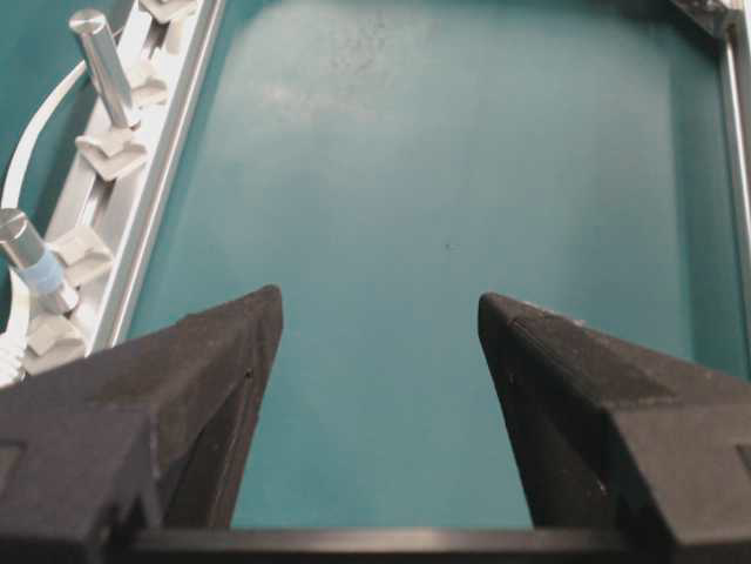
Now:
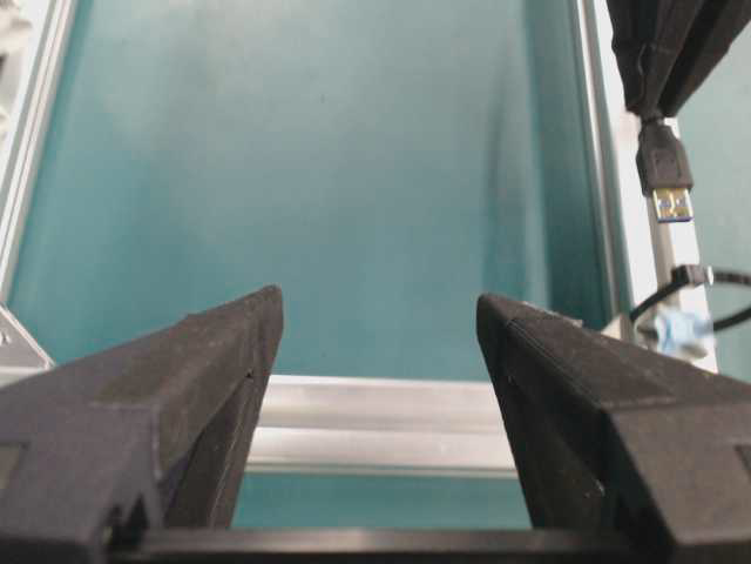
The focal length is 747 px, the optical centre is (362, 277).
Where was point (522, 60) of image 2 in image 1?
[673, 213]
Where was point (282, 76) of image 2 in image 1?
[405, 214]
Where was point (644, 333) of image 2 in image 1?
out of view
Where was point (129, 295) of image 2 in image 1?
hidden
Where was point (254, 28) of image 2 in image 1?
[377, 158]
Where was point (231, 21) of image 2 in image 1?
[354, 148]
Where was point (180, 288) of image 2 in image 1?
[280, 456]
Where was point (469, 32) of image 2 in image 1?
[614, 176]
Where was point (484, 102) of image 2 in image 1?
[629, 260]
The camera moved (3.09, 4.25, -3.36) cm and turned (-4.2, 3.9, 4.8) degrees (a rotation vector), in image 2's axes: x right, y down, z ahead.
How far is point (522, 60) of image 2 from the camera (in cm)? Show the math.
Same point in image 1: (673, 213)
Lens distortion: small
Without the rotation = (673, 213) rotated by (4.2, -3.9, -4.8) degrees = (609, 136)
Shift in x = 609 - 522 = 87 px
Pixels from centre = 609 - 362 = 247 px
Depth = (focal length * move right - pixels from centre * move ahead) / shift = (747 * 3.09 - 247 * (-3.36)) / 87 = (2308.23 - (-829.92)) / 87 = 3138.15 / 87 = 36.1 cm
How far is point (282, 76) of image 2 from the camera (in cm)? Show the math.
Same point in image 1: (405, 214)
Lens distortion: small
Without the rotation = (405, 214) rotated by (4.2, -3.9, -4.8) degrees = (347, 157)
Shift in y = 157 - 76 = 81 px
Pixels from centre = 157 - 277 = -120 px
Depth = (focal length * move down - pixels from centre * move ahead) / shift = (747 * 4.25 - (-120) * (-3.36)) / 81 = (3174.75 - 403.2) / 81 = 2771.55 / 81 = 34.2 cm
